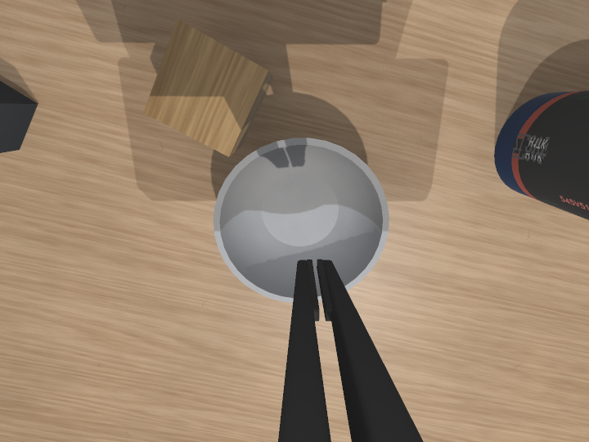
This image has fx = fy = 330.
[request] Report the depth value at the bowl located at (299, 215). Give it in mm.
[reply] 184
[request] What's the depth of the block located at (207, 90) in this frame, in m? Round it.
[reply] 0.13
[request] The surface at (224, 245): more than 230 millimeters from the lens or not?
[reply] No
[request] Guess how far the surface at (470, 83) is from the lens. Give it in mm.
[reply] 167
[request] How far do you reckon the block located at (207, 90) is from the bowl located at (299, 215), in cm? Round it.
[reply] 8
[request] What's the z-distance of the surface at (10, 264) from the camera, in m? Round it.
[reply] 0.20
